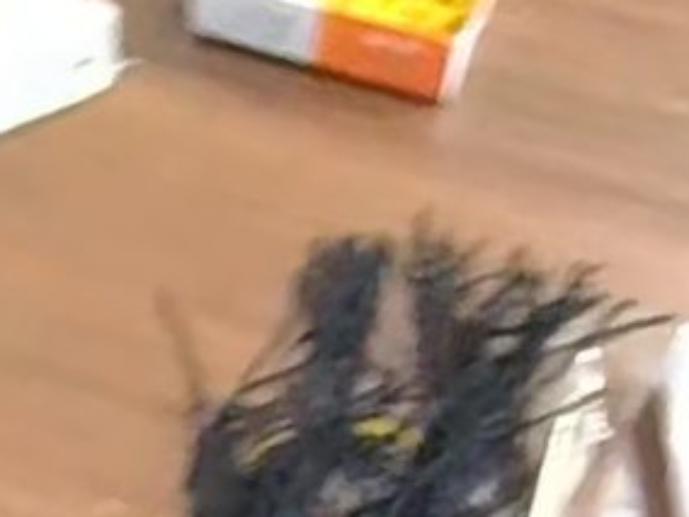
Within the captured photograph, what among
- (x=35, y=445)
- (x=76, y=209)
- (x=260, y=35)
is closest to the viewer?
(x=35, y=445)

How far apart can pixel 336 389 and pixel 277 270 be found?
0.052m

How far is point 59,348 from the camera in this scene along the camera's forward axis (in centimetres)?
45.3

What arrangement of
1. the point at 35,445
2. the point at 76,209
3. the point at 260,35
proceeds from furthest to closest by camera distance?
1. the point at 260,35
2. the point at 76,209
3. the point at 35,445

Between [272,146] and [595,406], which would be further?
[272,146]

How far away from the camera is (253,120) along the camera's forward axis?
1.711 ft

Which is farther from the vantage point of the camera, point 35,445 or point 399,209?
point 399,209

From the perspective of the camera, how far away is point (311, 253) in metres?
0.485

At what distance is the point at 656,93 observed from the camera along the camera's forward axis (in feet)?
1.835

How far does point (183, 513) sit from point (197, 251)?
0.096 m

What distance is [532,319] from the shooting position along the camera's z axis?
0.472 metres

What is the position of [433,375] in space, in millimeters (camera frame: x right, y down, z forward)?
(26, 35, 451)

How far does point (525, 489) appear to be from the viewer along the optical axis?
43.0cm

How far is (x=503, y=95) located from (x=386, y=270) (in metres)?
0.100

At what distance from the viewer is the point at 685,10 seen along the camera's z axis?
1.928ft

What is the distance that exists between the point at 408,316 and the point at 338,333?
2.3 cm

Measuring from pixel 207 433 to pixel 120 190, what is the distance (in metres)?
0.096

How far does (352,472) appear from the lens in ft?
1.390

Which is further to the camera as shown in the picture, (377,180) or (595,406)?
(377,180)

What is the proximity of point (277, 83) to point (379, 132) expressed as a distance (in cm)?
4.1

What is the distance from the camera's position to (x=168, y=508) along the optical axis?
421mm

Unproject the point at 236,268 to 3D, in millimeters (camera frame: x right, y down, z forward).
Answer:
(-34, 3, 480)

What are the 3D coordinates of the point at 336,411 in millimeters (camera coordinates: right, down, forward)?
(-3, 45, 441)
